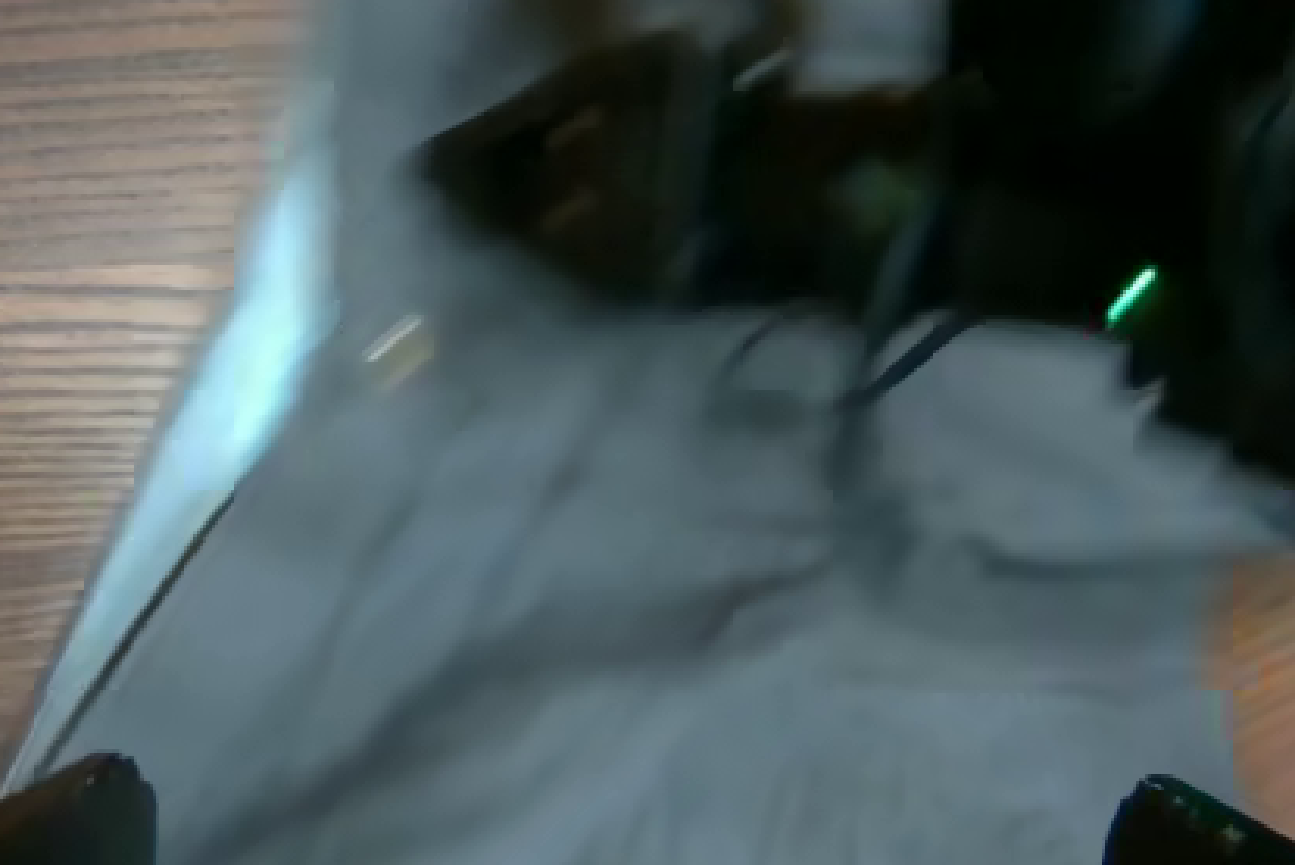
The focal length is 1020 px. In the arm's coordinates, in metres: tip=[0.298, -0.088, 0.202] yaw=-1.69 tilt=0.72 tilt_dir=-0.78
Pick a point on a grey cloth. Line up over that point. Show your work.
Grey cloth: at (622, 729)
Going straight down, the gripper lands at: (265, 634)
Offset right in the image ≈ 0.114 m
Offset up in the image ≈ -0.034 m
Image right, in the arm's axes = (cos(yaw), sin(yaw)) = (cos(-1.69), sin(-1.69)) = (-0.119, -0.993)
Image up, in the arm's axes = (-sin(yaw), cos(yaw)) = (0.993, -0.119)
Move = offset right × image right + offset up × image up = 0.114 × (-0.119, -0.993) + (-0.034) × (0.993, -0.119) = (-0.047, -0.109) m
New position = tip + move = (0.298, -0.088) + (-0.047, -0.109) = (0.251, -0.197) m
Length of the move = √((-0.047)² + (-0.109)²) = 0.119 m
Lined up before moving (within 0.02 m)? 0.119 ≥ 0.02, so no
